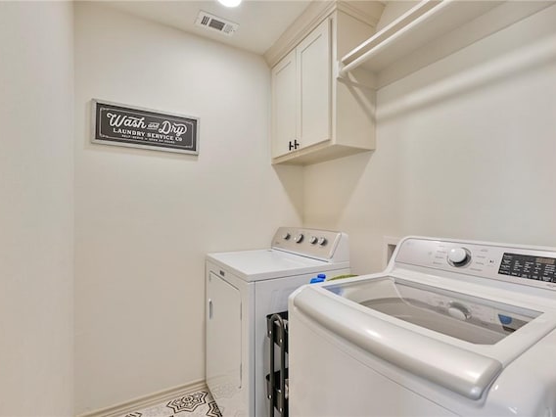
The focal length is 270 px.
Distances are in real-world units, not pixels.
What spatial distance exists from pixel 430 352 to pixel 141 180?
1.82 m

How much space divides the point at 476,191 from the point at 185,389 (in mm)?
2164

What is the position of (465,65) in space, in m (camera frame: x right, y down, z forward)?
(0.91, -0.69, 1.26)

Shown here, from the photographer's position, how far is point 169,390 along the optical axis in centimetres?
183

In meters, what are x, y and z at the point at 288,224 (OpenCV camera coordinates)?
(0.09, 0.14, 2.30)

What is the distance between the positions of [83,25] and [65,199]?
1116mm

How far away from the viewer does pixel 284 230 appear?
7.05ft

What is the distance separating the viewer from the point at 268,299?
1335 millimetres

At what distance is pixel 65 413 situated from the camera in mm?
1324

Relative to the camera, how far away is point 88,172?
1.67 m

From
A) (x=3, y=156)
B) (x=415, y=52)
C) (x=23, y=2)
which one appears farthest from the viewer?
(x=415, y=52)

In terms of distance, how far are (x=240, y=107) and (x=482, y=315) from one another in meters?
1.97

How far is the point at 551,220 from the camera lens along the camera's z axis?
991 mm

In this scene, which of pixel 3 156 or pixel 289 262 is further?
pixel 289 262

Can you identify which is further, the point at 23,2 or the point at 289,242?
the point at 289,242

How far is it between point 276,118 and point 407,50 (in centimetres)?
102

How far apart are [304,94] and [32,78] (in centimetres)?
141

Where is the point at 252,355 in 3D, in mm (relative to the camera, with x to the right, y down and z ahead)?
(-123, 712, 1294)

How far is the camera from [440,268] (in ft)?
3.52

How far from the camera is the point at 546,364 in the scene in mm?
470

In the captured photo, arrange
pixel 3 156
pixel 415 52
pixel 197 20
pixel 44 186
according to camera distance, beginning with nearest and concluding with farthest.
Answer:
pixel 3 156 → pixel 44 186 → pixel 415 52 → pixel 197 20

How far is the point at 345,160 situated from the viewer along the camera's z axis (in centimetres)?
194

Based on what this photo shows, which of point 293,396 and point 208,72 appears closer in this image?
point 293,396
